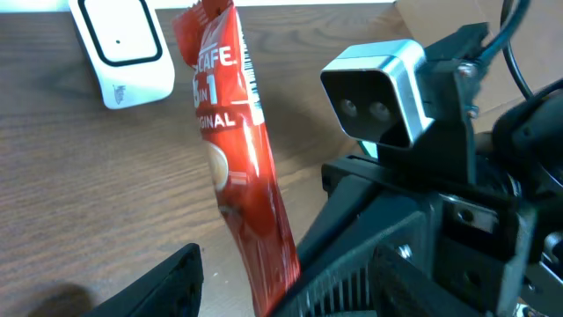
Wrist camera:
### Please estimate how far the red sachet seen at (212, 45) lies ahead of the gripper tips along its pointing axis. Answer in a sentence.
Counting only the direction the gripper points, the red sachet seen at (212, 45) is ahead of the jaw tips by 0.6 in.

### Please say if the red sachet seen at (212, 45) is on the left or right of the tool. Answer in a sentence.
In the photo, the red sachet seen at (212, 45) is found to the left of the gripper.

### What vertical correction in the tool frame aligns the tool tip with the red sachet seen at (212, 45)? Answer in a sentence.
The up/down offset of the red sachet seen at (212, 45) from the tool axis, in the gripper's own frame, is 2.6 in up.

